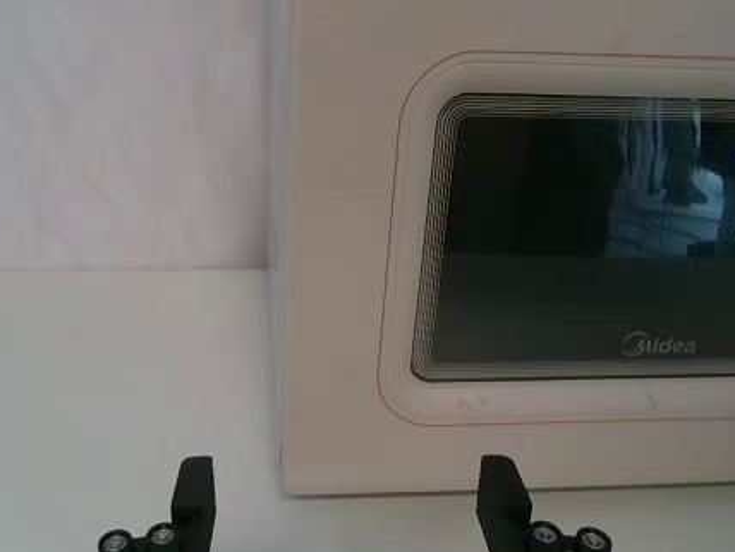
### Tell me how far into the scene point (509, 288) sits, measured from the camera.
0.29 m.

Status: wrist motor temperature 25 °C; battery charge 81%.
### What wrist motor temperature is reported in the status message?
The reported wrist motor temperature is 25 °C.

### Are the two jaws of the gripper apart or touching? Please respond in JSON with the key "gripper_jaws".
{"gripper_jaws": "apart"}

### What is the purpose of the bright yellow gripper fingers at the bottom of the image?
The gripper fingers are black, not yellow.

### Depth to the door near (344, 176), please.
0.25 m.

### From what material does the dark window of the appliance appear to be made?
Glass or clear plastic.

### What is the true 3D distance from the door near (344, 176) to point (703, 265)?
0.16 m.

